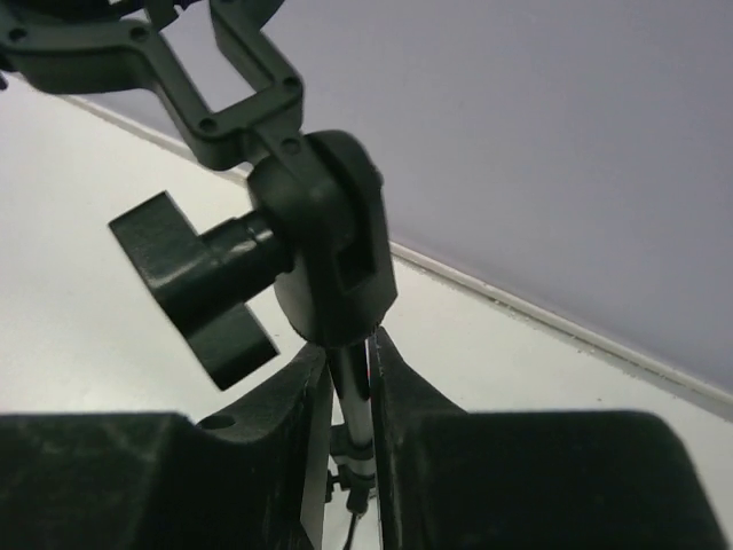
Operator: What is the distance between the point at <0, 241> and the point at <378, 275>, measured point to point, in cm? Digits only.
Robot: 47.2
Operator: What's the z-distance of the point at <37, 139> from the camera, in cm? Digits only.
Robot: 50.5
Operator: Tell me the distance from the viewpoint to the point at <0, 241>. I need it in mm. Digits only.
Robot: 427
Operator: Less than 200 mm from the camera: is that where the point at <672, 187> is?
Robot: Nope.
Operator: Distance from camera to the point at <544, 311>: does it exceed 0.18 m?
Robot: Yep.
